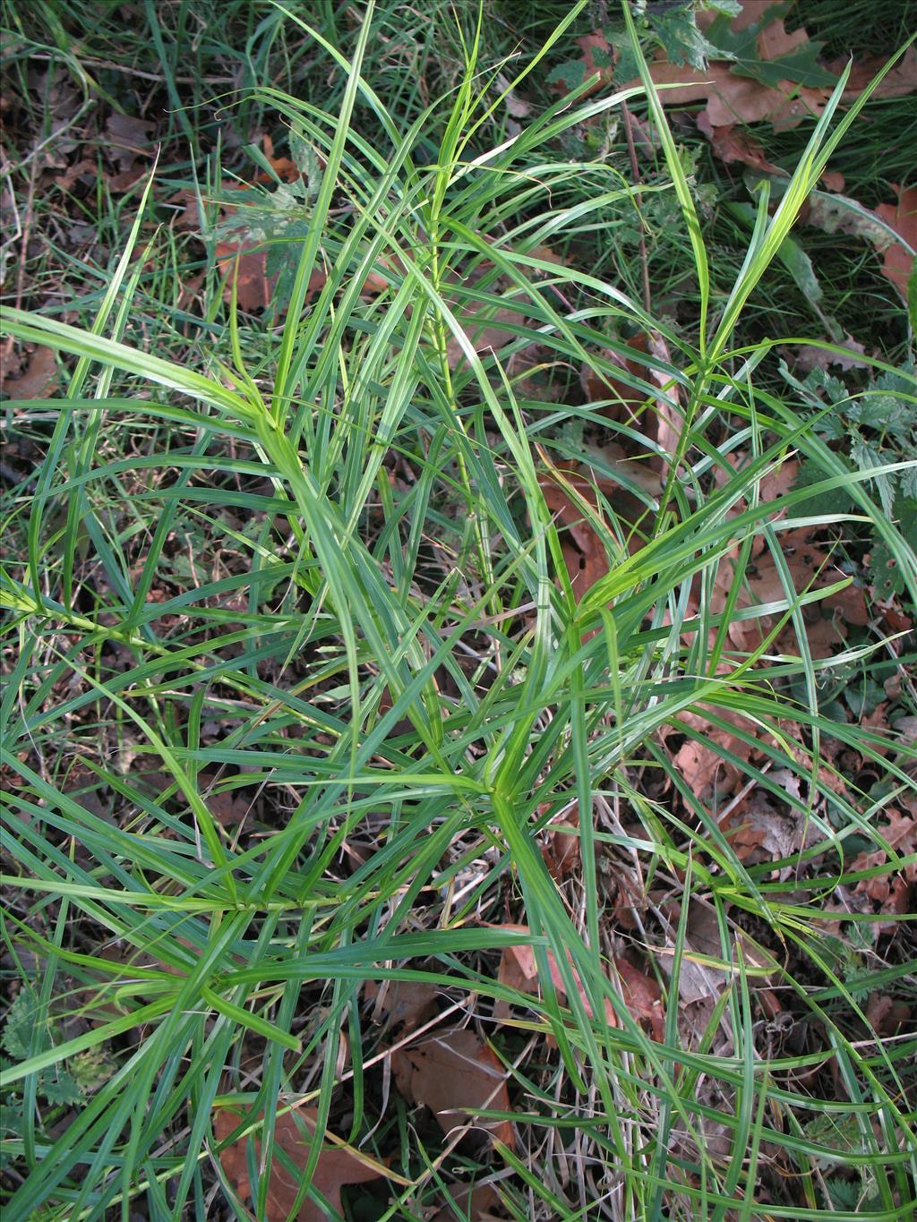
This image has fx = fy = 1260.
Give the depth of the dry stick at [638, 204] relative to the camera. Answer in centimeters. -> Roughly 89.8cm from the viewpoint.
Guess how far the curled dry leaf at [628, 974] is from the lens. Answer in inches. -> Roughly 31.5in from the viewpoint.
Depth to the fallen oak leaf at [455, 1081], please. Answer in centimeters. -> 77.2cm.
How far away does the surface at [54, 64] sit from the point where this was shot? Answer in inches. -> 41.6in or so.
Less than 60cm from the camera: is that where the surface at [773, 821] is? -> No.
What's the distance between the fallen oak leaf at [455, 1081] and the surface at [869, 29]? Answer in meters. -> My estimate is 0.903m.
